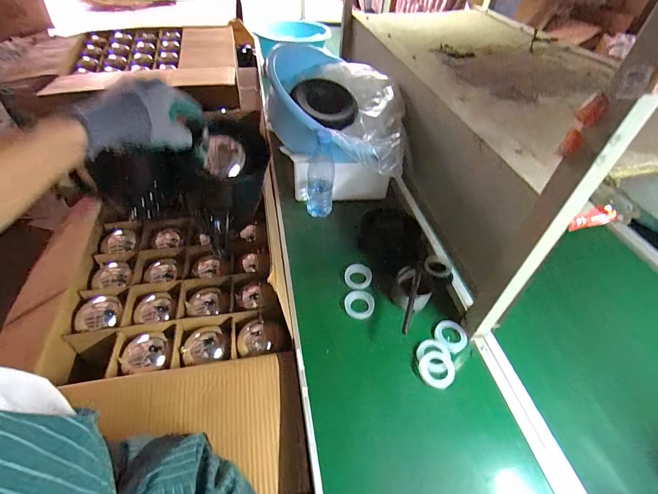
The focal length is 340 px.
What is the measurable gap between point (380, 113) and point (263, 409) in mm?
713

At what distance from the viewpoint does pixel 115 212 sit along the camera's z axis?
87.8cm

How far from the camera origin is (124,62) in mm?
1538

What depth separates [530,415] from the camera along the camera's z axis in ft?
1.90

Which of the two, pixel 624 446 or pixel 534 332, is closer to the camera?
pixel 624 446

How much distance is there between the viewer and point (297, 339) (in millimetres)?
628

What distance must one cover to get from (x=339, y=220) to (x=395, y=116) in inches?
11.58

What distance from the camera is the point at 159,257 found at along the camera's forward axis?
837 mm

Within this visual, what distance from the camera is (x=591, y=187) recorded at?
39.8 cm

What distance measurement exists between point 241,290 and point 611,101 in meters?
0.70

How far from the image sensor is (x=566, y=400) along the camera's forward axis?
60.9 cm

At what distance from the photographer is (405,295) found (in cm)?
68.9

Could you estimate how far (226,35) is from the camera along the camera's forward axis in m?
1.59

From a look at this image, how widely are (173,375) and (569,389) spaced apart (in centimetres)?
71.4

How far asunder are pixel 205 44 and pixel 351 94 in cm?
114.0

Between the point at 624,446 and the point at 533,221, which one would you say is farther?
the point at 624,446

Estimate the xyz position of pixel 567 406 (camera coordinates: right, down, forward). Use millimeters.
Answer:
(423, 282, 601)

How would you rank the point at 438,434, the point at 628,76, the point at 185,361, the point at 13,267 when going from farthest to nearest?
the point at 13,267, the point at 185,361, the point at 438,434, the point at 628,76

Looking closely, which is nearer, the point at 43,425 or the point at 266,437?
the point at 43,425

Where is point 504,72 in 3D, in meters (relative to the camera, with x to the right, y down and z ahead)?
(0.437, -0.432, 0.842)

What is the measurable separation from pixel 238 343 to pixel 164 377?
149 millimetres

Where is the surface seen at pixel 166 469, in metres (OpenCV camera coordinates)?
(-0.181, 0.248, 0.378)

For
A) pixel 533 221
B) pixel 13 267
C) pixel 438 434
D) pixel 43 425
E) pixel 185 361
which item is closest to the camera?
pixel 43 425
